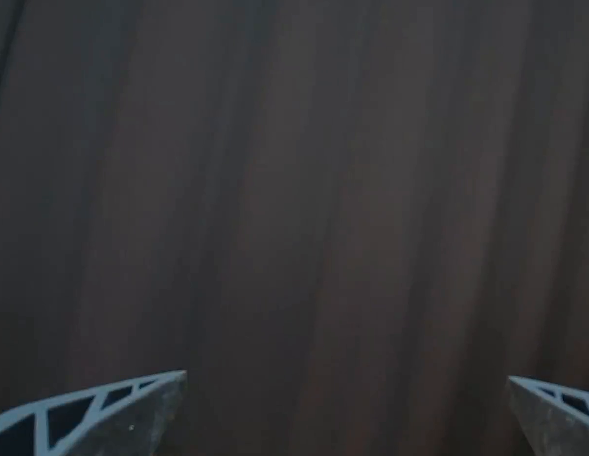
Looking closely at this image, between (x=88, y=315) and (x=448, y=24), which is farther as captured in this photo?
(x=448, y=24)

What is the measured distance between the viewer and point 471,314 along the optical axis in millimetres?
1034

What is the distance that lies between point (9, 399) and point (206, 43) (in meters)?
0.775

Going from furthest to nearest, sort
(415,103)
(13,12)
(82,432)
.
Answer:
1. (415,103)
2. (13,12)
3. (82,432)

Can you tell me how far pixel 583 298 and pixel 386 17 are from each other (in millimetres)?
830

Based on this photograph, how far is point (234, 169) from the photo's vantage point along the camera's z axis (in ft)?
3.204

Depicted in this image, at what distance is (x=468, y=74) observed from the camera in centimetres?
103.6

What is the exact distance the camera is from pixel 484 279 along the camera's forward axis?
104.1 cm

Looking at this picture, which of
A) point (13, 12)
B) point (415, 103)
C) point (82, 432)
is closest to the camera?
point (82, 432)

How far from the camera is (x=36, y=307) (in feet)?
2.906

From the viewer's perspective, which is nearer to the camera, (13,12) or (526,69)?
(13,12)

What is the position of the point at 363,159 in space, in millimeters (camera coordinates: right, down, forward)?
(144, -148, 1016)

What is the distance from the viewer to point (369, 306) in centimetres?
102.9

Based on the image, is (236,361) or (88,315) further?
(236,361)

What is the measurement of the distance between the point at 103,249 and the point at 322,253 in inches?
16.95

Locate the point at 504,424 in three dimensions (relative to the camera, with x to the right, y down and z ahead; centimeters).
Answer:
(50.6, 48.2, 107.5)

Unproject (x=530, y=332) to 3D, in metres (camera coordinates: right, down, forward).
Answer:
(0.560, 0.249, 1.069)

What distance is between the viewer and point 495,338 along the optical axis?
41.91 inches

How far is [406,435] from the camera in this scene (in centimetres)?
104.4

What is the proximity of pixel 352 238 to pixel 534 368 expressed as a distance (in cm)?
56.6

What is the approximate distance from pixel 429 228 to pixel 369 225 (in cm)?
14.2

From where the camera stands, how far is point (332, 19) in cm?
99.6

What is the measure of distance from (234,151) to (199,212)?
0.141 m
